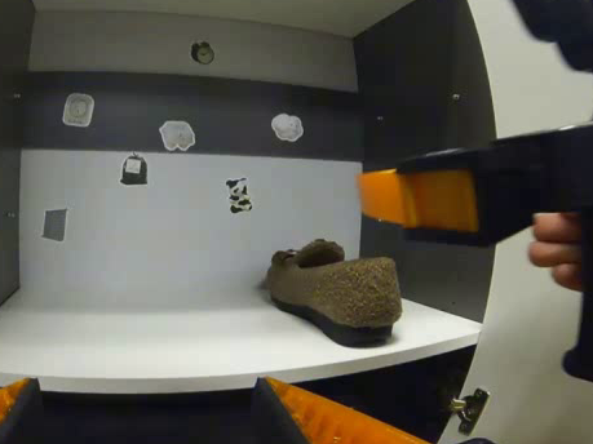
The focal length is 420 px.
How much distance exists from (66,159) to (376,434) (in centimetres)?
48.3

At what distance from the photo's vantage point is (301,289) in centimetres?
42.2

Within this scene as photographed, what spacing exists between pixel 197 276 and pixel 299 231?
0.531 feet

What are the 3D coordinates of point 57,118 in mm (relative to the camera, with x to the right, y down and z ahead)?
(-288, -150, 432)

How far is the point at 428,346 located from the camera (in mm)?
358

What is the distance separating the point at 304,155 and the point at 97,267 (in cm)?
33.3

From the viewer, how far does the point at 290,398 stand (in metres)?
0.136

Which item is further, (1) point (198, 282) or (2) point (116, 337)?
(1) point (198, 282)

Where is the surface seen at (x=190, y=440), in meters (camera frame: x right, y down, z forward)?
(-0.097, 0.287, 0.405)

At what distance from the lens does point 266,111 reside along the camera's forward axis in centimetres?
55.1

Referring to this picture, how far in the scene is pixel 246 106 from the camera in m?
0.537

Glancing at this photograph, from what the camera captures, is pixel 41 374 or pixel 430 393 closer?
pixel 41 374

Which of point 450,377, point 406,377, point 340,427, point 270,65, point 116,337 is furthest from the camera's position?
point 270,65

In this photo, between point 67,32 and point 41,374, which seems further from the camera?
point 67,32

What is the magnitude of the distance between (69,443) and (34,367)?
0.200m

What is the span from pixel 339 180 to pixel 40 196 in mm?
417

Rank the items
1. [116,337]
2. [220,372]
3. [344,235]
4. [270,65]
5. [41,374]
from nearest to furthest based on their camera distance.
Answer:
[41,374] < [220,372] < [116,337] < [270,65] < [344,235]

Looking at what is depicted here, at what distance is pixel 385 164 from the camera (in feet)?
1.888

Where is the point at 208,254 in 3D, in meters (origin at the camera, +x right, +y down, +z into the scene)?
(-0.116, 0.050, 0.541)

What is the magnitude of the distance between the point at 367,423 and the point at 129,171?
0.458 metres

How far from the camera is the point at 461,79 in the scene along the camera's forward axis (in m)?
0.421

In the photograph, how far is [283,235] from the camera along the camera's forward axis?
23.03 inches

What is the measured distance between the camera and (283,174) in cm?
57.2
